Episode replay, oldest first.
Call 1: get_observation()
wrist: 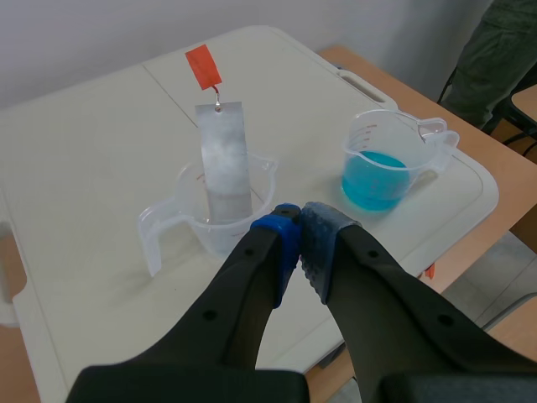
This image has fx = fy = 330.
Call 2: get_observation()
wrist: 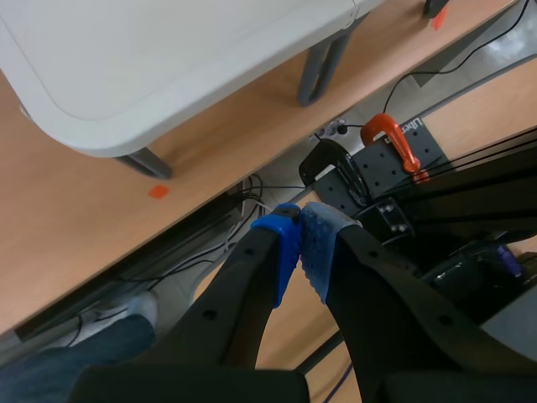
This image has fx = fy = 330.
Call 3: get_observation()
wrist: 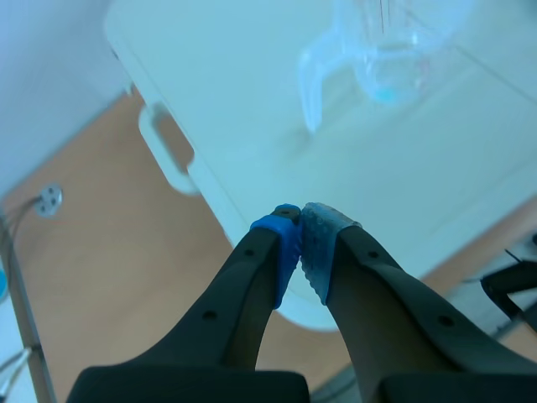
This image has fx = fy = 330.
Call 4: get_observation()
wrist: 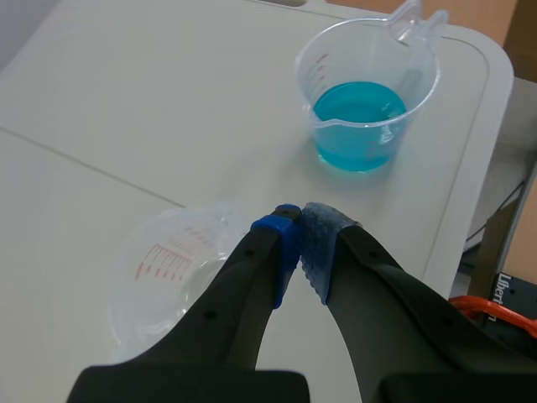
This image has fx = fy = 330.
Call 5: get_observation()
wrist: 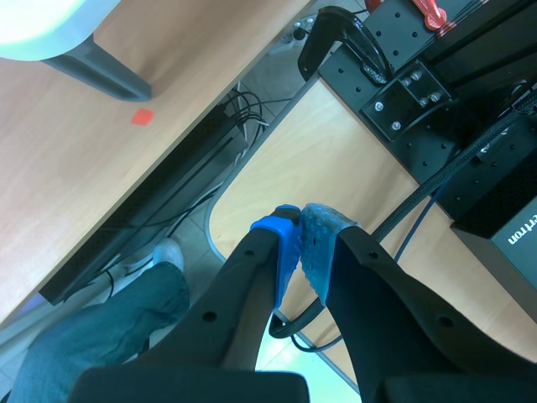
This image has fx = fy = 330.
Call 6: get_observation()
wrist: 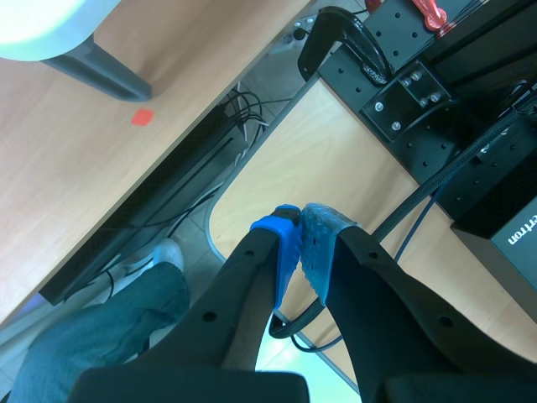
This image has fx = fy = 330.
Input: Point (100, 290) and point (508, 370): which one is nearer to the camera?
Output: point (508, 370)
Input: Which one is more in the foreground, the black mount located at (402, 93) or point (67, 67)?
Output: point (67, 67)
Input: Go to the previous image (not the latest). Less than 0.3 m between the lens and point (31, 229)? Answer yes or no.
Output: No
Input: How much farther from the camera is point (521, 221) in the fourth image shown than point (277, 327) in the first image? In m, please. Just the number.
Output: 0.140
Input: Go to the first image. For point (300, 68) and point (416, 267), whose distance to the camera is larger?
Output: point (300, 68)
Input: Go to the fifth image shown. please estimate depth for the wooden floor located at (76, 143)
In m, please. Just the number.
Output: 0.412
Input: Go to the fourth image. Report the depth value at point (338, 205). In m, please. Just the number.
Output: 0.282
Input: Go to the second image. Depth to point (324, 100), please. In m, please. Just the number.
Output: 0.501
